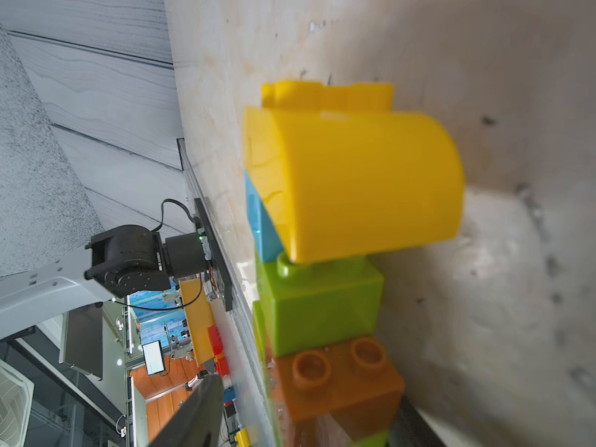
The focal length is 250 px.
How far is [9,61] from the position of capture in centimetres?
41.3

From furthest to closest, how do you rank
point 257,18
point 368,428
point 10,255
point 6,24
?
1. point 10,255
2. point 6,24
3. point 257,18
4. point 368,428

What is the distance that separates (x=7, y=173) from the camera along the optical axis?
46.7 cm

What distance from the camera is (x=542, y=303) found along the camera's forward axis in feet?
0.14

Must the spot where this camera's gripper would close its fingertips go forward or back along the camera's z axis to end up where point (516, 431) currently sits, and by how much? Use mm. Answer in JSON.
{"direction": "back", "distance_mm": 42}

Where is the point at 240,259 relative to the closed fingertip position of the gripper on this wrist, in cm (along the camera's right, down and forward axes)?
(-6.1, -1.9, 16.8)

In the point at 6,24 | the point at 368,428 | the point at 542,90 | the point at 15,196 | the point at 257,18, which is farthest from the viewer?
the point at 15,196

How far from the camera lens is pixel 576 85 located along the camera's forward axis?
1.43 inches

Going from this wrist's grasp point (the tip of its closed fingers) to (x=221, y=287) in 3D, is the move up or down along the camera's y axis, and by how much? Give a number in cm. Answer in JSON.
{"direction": "down", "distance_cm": 2.9}

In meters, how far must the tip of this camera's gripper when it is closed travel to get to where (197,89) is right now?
0.31

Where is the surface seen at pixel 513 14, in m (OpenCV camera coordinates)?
(0.034, -0.031, 0.041)

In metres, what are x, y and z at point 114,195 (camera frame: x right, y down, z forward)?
(-0.425, -0.059, 0.579)

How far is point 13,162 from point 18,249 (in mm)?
191

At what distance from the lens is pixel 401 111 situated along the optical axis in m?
0.06

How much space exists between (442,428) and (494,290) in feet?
0.15

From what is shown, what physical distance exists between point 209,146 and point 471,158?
29.9 centimetres

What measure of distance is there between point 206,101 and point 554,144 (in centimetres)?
29.1

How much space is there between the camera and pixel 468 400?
0.06 m

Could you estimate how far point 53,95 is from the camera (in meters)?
0.45

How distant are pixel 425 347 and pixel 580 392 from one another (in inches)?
1.22

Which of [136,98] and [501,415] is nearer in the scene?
[501,415]

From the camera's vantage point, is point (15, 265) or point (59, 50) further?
point (15, 265)

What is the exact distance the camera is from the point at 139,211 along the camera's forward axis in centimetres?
62.6

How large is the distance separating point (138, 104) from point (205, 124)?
11.49 inches

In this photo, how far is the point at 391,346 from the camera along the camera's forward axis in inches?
3.20

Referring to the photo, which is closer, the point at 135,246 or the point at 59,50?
the point at 135,246

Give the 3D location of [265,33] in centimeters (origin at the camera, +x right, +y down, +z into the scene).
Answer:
(-1.6, -8.3, 12.1)
